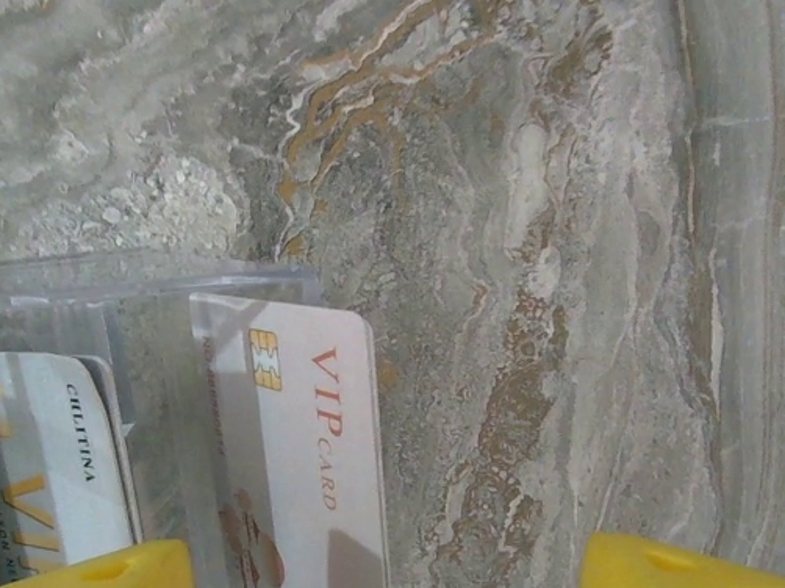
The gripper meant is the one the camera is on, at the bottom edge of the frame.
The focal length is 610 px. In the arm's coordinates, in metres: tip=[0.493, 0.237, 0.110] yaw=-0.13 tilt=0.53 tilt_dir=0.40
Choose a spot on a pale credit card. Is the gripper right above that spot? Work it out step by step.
Pale credit card: pixel (308, 491)
Going straight down, the gripper lands at: (377, 554)
Error right in the picture: about -0.005 m
Error up in the picture: about 0.004 m
Picture right, in the arm's axes = (cos(yaw), sin(yaw)) = (cos(-0.13), sin(-0.13)) = (0.992, -0.130)
Picture up, in the arm's axes = (-sin(yaw), cos(yaw)) = (0.130, 0.992)
Move = error right * picture right + error up * picture up = -0.005 * (0.992, -0.130) + 0.004 * (0.130, 0.992) = (-0.004, 0.005) m
Target = tip + move = (0.493, 0.237) + (-0.004, 0.005) = (0.489, 0.242) m
Length of the move = sqrt((-0.004)^2 + 0.005^2) = 0.006 m
Lined up (within 0.02 m)? 0.006 < 0.02, so yes
